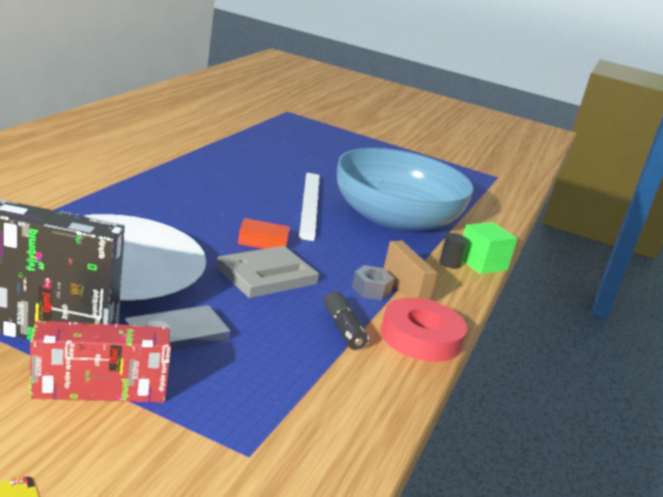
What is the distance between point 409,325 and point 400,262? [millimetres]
100

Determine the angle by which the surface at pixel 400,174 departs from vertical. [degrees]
30

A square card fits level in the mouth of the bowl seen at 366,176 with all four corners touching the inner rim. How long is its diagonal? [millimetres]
150

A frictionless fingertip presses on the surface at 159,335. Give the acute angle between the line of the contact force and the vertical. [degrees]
0

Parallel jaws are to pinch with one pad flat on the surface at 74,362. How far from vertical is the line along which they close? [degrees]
90

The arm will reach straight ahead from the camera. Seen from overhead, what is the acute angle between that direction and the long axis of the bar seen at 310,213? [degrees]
4

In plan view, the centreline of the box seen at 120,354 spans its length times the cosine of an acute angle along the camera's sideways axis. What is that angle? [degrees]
11

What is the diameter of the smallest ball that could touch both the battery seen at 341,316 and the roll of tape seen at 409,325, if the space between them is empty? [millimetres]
21

